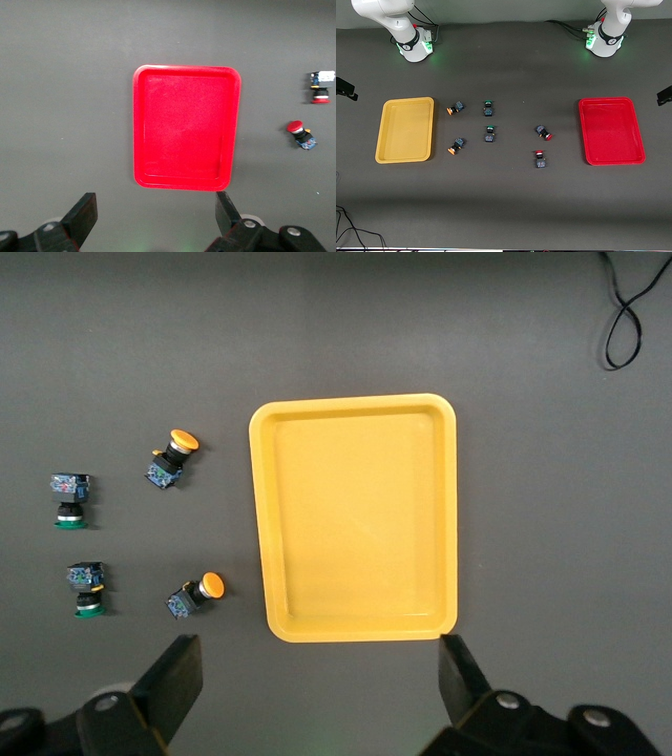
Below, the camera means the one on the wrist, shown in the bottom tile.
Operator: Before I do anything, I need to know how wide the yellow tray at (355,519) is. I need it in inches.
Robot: 10.5 in
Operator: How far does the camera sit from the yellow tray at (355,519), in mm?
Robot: 569 mm
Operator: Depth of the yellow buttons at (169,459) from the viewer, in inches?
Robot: 21.5 in
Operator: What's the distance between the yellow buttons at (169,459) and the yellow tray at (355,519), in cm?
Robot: 26.6 cm
